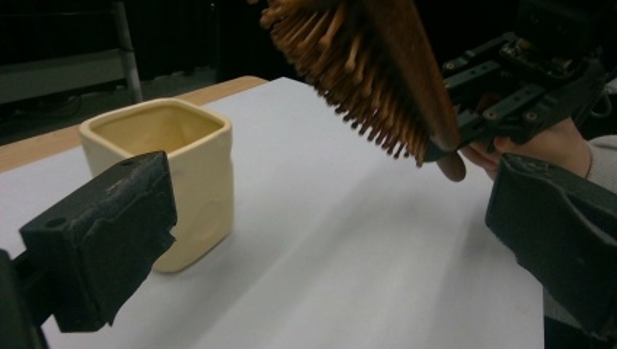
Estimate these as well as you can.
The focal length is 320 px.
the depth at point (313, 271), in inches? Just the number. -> 10.6
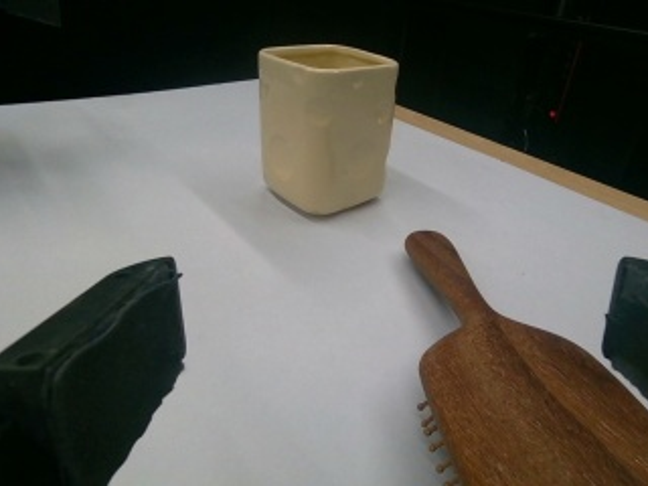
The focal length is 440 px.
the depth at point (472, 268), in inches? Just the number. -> 11.6
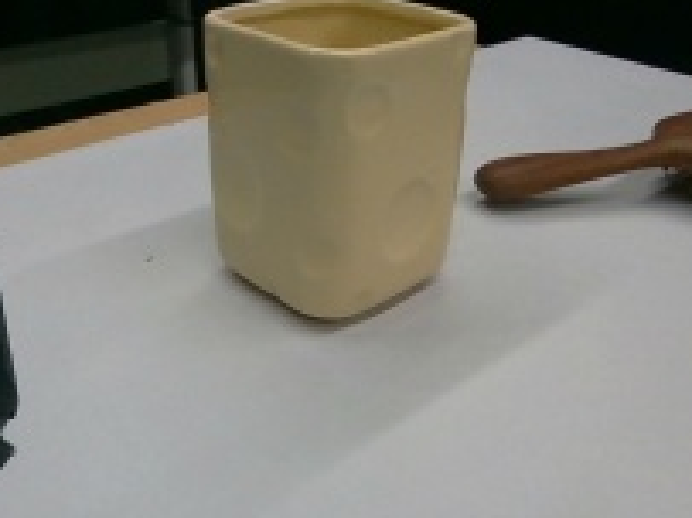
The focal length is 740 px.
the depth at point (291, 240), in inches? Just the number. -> 11.0
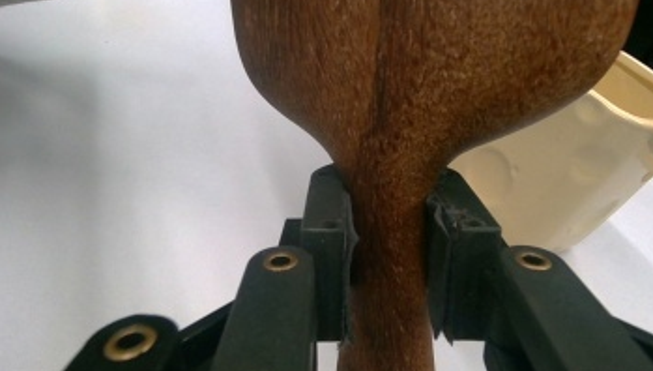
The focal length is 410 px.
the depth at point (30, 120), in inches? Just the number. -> 9.1
